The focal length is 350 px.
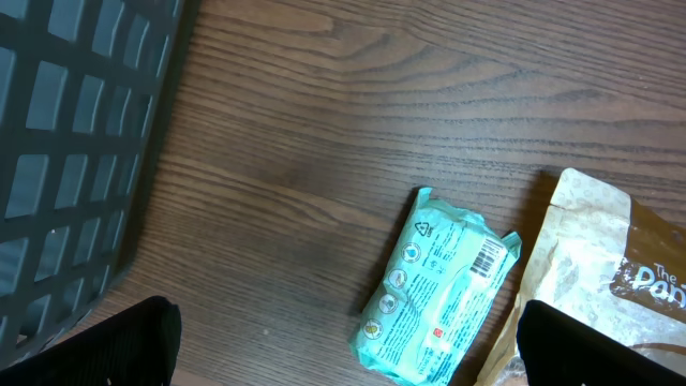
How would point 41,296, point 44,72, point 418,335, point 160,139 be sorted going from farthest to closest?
point 160,139 → point 418,335 → point 41,296 → point 44,72

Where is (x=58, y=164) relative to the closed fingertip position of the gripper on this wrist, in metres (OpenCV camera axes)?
(-0.122, -0.046, 0.053)

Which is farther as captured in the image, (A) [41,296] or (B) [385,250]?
(B) [385,250]

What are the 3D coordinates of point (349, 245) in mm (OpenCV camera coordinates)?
(4, 37, 253)

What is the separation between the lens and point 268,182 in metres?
0.254

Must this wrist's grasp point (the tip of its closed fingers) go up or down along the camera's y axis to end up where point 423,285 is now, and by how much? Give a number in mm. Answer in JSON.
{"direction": "down", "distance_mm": 26}

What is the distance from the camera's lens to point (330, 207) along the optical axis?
0.827 feet

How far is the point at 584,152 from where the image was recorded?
0.237 m

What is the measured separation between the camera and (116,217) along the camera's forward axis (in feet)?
0.681

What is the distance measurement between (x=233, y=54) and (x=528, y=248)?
0.252 meters

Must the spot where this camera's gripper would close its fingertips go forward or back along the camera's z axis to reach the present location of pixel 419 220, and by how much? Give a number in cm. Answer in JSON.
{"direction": "forward", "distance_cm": 13.0}

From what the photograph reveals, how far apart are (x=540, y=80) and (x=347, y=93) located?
13.2cm

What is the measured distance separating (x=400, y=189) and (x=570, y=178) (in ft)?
0.349

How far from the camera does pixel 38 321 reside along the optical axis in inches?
6.75

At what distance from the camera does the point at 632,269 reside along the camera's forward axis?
0.634 feet

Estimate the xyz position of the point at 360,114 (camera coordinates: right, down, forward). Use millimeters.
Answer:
(11, -56, 245)

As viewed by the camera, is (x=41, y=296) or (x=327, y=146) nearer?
(x=41, y=296)

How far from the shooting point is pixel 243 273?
0.855 feet

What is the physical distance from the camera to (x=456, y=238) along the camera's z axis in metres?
0.225

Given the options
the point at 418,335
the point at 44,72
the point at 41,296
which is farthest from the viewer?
the point at 418,335

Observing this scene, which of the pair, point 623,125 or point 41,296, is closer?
point 41,296

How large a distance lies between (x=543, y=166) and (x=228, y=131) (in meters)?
0.224

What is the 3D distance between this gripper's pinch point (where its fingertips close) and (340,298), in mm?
168

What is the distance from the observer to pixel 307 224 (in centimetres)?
25.4

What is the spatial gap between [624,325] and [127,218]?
307mm

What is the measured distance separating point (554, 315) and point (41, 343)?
235 millimetres

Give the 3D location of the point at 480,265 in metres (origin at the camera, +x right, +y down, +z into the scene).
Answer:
(0.089, 0.046, 0.226)
